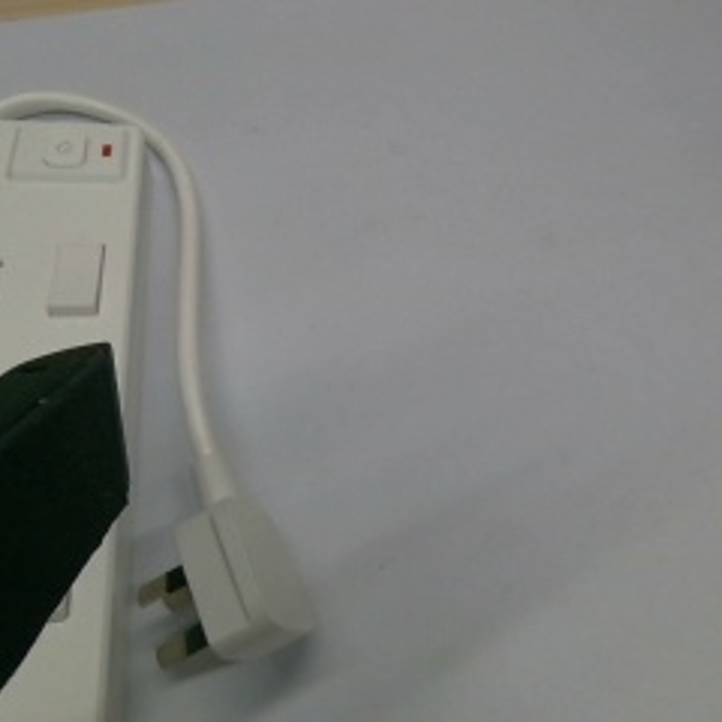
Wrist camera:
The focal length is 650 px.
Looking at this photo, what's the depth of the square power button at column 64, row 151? ~23 centimeters
